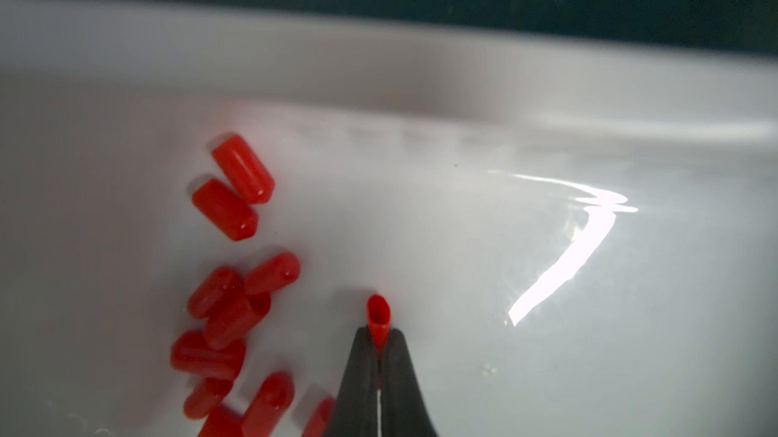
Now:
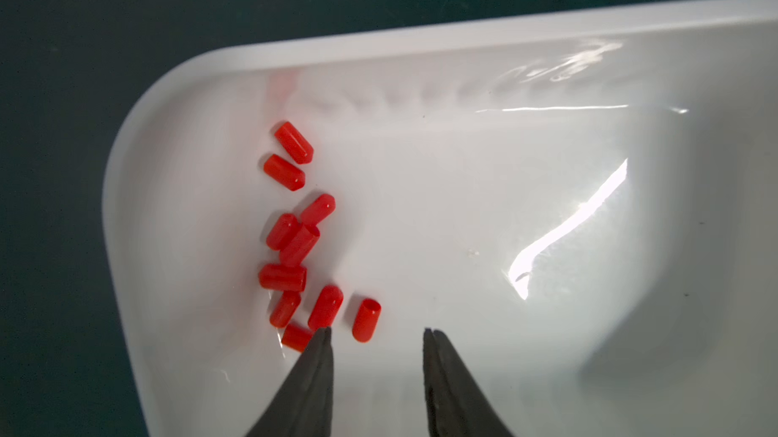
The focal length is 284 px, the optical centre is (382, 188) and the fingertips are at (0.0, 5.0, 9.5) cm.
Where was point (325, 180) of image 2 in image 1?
[290, 229]
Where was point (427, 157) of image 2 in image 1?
[454, 228]
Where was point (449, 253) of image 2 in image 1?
[458, 365]
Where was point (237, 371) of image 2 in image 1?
out of view
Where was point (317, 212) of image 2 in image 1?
[271, 277]
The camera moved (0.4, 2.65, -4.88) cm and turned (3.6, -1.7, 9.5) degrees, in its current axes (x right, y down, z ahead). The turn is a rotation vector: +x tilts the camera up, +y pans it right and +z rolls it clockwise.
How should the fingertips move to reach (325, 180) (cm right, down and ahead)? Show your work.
Match in image 1: (290, 229)
Lens distortion: small
With the camera's turn undone = (290, 229) rotated by (-3.6, 1.7, -9.5) degrees = (308, 261)
Parallax in y = 261 - 180 = 81 px
Pixels from centre = 261 - 188 = 73 px
Depth = (focal length * move down - pixels from centre * move ahead) / parallax = (284 * 2.65 - 73 * (-4.88)) / 81 = (752.6 - (-356.24)) / 81 = 1108.84 / 81 = 13.7 cm
Right of the camera = (x - centre x) * depth / focal length = (325 - 382) * 13.7 / 284 = -2.7 cm
Down from the camera = (y - centre y) * depth / focal length = (180 - 188) * 13.7 / 284 = -0.4 cm
Offset = (right, down, depth) - fingertips = (-2.7, -0.4, 13.7) - (0.0, 5.0, 9.5) = (-2.7, -5.4, 4.2) cm
If I closed now, would that point be between the fingertips? no
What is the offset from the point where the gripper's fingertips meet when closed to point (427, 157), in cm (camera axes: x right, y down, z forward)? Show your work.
Match in image 1: (454, 228)
Lens distortion: small
With the camera's turn undone = (454, 228) rotated by (-3.6, 1.7, -9.5) degrees = (471, 233)
Parallax in y = 233 - 157 = 76 px
Pixels from centre = 233 - 188 = 45 px
Depth = (focal length * move down - pixels from centre * move ahead) / parallax = (284 * 2.65 - 45 * (-4.88)) / 76 = (752.6 - (-219.6)) / 76 = 972.2 / 76 = 12.8 cm
Right of the camera = (x - centre x) * depth / focal length = (427 - 382) * 12.8 / 284 = 2.0 cm
Down from the camera = (y - centre y) * depth / focal length = (157 - 188) * 12.8 / 284 = -1.4 cm
Offset = (right, down, depth) - fingertips = (2.0, -1.4, 12.8) - (0.0, 5.0, 9.5) = (2.0, -6.4, 3.3) cm
If I closed now, would that point be between the fingertips? no
